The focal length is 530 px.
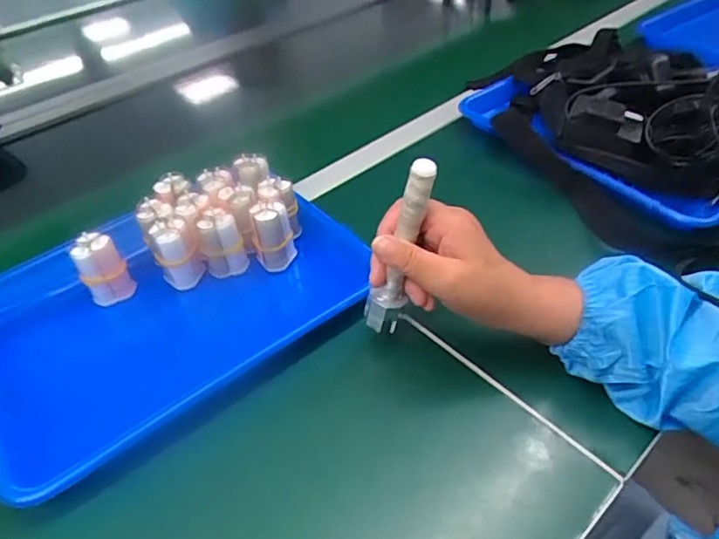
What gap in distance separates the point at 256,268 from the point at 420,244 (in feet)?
0.657

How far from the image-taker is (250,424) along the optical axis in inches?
17.81

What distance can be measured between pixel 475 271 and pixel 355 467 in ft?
0.761

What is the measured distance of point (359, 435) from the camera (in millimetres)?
478

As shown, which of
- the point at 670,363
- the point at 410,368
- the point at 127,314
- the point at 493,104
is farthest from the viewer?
the point at 493,104

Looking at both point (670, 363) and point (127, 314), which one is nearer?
point (670, 363)

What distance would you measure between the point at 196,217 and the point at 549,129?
0.408 metres

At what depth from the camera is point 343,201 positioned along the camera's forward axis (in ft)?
2.065

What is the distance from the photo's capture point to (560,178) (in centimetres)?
59.6

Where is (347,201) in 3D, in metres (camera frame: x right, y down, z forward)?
(-0.014, -0.081, 0.632)

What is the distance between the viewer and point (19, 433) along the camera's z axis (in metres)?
0.394

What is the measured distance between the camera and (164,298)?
51.6 centimetres

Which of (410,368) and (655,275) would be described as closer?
(655,275)

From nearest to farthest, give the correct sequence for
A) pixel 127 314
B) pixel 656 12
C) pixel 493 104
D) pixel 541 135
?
pixel 127 314
pixel 541 135
pixel 493 104
pixel 656 12

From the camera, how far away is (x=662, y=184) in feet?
1.809

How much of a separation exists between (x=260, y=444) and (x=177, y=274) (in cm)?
17.3

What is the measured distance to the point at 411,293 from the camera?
0.414 meters

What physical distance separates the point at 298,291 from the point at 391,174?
0.683 feet

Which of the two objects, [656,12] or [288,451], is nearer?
[288,451]

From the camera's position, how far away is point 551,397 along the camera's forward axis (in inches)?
16.29

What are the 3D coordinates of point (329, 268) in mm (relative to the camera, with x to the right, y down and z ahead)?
(-30, -1, 528)

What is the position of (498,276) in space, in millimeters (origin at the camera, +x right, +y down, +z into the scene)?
(98, 5, 374)

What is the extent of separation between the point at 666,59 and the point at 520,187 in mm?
210
